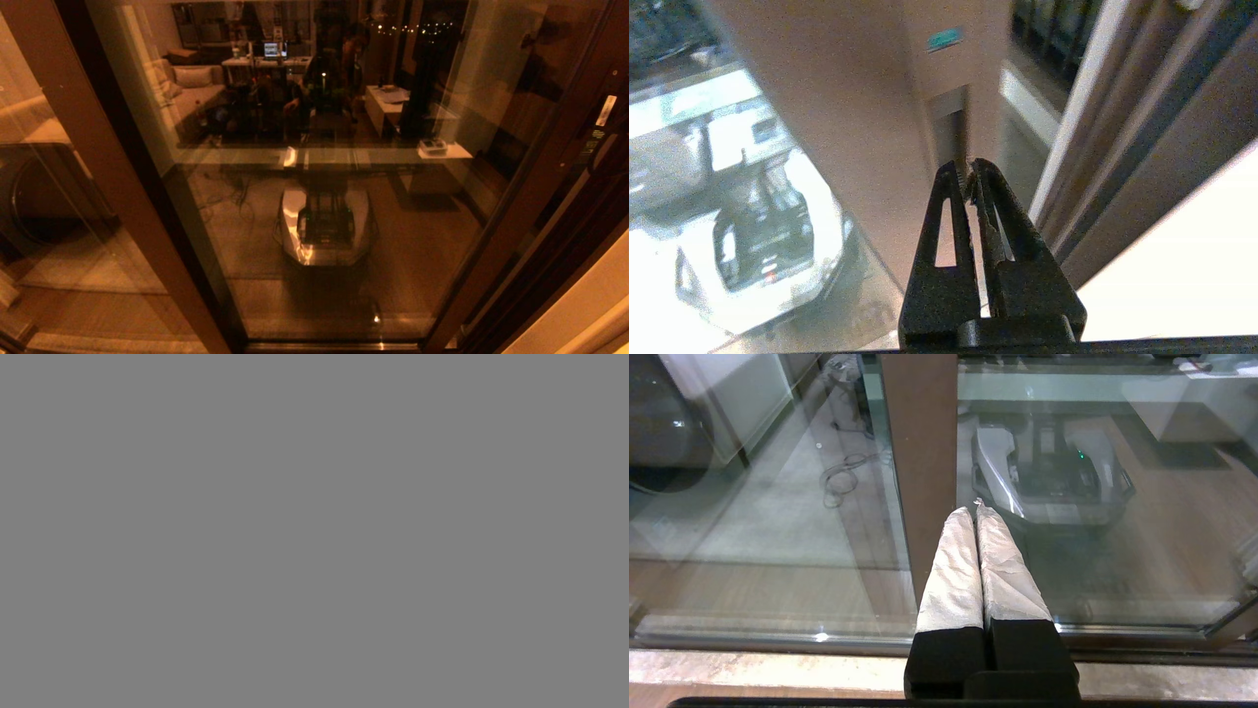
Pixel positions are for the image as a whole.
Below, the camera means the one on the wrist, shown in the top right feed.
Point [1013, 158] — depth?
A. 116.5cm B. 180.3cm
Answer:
A. 116.5cm
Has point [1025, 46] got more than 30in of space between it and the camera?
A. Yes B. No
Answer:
A. Yes
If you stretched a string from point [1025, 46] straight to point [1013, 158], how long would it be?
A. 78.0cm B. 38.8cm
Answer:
B. 38.8cm
